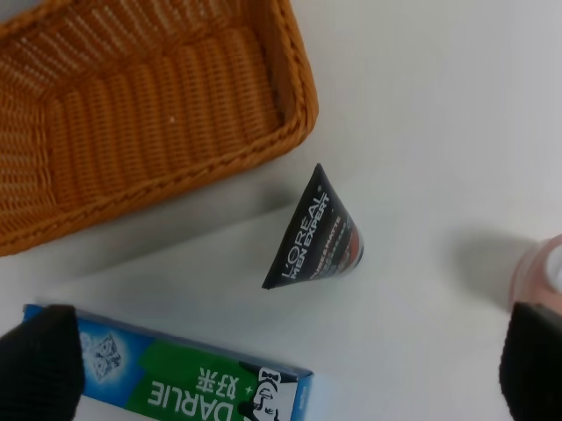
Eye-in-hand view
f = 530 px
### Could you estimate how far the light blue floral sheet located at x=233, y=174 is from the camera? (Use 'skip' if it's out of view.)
skip

